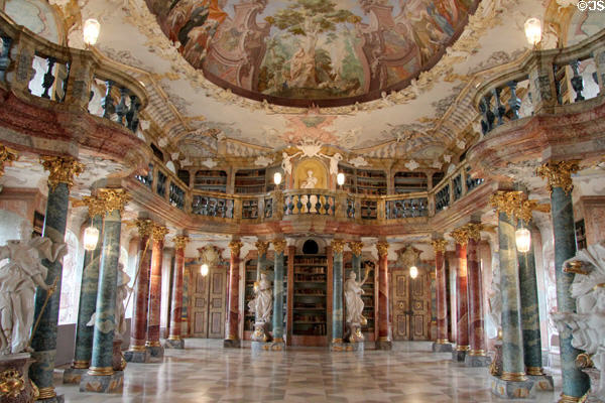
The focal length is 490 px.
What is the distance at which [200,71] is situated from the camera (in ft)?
45.0

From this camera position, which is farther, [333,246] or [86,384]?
[333,246]

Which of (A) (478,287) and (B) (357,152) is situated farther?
(B) (357,152)

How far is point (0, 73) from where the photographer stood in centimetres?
656

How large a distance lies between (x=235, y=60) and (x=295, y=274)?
26.7 feet

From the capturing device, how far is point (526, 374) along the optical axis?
30.4 feet

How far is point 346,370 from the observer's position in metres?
11.5

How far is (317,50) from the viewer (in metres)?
15.9

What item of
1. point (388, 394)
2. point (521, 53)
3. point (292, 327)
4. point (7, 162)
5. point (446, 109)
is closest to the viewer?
point (7, 162)

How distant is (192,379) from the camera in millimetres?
9906

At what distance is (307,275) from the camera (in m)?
18.6

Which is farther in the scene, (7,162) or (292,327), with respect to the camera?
(292,327)

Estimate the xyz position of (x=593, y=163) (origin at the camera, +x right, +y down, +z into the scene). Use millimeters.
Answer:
(4348, -565, 7250)

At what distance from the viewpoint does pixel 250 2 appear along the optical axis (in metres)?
13.8

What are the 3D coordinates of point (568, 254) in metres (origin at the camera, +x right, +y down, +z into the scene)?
(3.79, 0.76, 6.92)

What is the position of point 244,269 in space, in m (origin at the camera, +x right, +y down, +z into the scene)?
(-2.37, 2.78, 19.84)

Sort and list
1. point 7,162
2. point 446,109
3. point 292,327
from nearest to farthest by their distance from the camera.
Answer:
point 7,162 < point 446,109 < point 292,327

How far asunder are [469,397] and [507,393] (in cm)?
66

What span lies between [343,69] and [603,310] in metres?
12.0

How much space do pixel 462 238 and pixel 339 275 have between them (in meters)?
4.32

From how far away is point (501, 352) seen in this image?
9.88 m

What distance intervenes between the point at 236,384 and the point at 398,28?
10687mm

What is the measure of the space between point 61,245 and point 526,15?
9.95m
